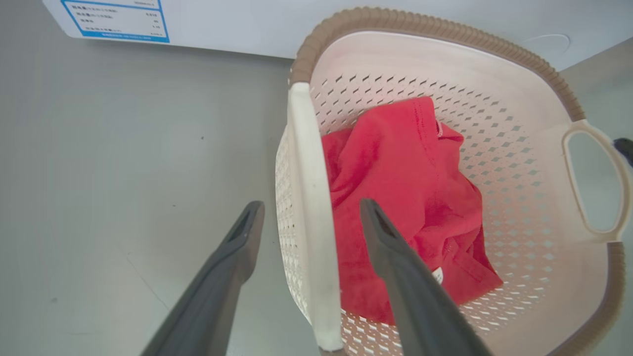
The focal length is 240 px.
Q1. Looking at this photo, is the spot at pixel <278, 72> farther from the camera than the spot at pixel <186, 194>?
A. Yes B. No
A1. A

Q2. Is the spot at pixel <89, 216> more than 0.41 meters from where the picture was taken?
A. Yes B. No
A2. B

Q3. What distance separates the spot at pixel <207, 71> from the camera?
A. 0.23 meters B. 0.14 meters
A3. A

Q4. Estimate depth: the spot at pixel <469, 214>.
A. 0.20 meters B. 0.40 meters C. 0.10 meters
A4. A

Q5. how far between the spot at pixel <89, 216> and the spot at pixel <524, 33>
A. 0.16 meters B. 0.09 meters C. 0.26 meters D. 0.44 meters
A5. D

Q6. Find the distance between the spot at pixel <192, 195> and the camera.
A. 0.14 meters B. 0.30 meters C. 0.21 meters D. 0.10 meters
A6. C

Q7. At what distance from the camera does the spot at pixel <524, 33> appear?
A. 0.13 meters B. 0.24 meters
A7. B

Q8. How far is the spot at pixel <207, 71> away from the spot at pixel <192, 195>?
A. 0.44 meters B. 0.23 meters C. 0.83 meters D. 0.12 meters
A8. D

